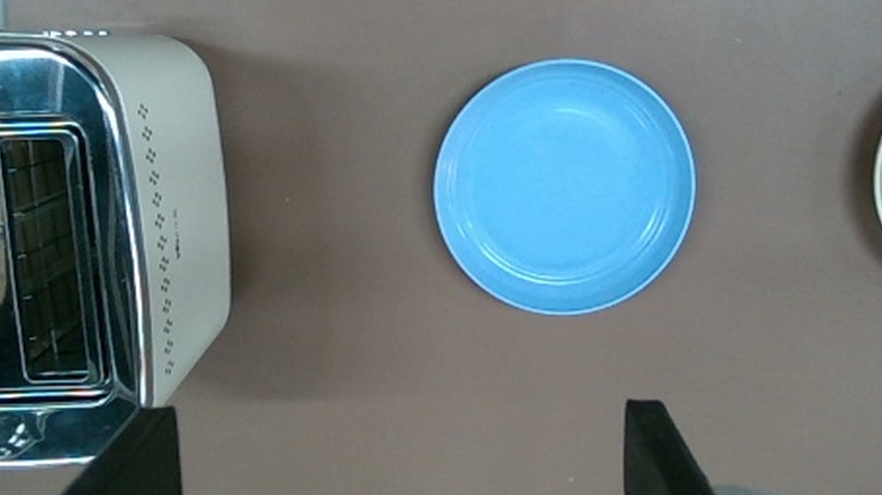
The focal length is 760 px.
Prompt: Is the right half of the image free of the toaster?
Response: yes

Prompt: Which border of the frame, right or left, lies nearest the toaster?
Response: left

